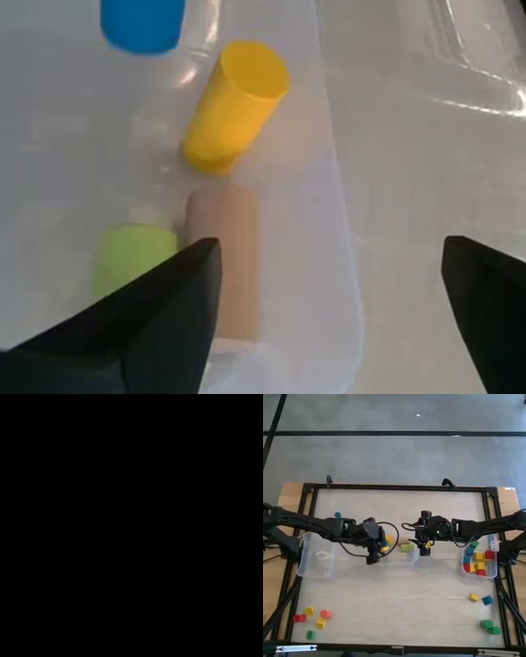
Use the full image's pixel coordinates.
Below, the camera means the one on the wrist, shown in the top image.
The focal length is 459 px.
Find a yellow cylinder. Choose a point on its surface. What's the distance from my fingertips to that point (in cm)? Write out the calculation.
Where the fingertips would meet: at (327, 268), depth ≈ 10.9 cm
Yellow cylinder: at (232, 105), depth ≈ 18.0 cm
Ahead = object depth − fingertip depth = 18.0 − 10.9 = 7.1 cm
Right of the fingertips ≈ -3.0 cm
Down from the fingertips ≈ -5.2 cm
Straight-line distance = √(ahead² + right² + down²) = √(7.1² + (-3.0)² + (-5.2)²) = 9.3 cm
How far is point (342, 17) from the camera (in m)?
0.325
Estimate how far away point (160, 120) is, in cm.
22.8
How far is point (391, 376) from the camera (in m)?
0.210
